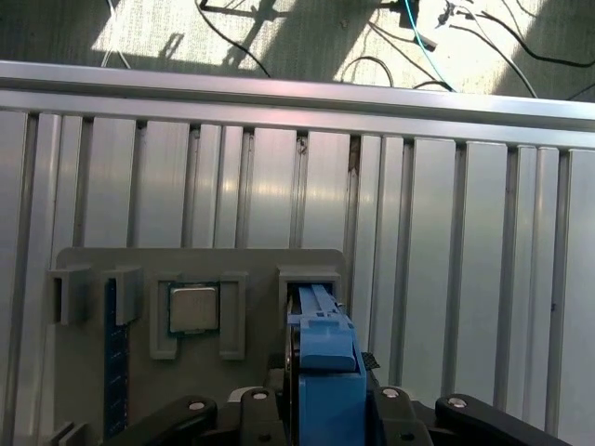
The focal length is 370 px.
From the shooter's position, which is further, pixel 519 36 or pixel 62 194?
pixel 519 36

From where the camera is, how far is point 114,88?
0.893 ft

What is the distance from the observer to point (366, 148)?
0.275 meters

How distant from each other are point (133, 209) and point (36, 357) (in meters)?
0.128

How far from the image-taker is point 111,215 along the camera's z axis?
0.270 metres

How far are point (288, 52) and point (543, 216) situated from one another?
3.358 feet

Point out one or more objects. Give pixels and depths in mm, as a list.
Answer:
- small square processor chip (192, 308): 251 mm

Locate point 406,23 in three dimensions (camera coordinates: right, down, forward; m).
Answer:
(0.345, -0.630, 1.132)

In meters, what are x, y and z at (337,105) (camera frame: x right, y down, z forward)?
(0.032, -0.091, 0.277)

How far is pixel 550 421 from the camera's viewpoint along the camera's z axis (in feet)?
0.899

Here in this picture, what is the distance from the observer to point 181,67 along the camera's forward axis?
1.123m

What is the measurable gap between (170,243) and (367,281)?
14.7 cm

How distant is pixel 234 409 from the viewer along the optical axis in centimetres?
11.0

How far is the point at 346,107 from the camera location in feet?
0.910

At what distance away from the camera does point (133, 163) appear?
273 millimetres

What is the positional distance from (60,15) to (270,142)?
1.252m

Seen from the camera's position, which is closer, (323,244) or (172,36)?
(323,244)
